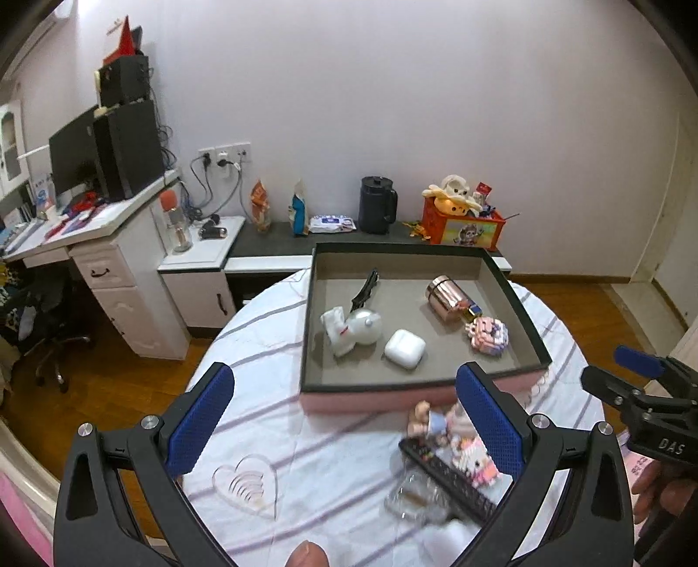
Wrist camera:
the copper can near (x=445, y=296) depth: 33.8 cm
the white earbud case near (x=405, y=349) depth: 29.3 cm
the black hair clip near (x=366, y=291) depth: 37.4 cm
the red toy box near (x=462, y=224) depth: 99.6 cm
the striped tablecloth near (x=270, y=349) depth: 31.5 cm
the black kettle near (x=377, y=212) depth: 105.5 cm
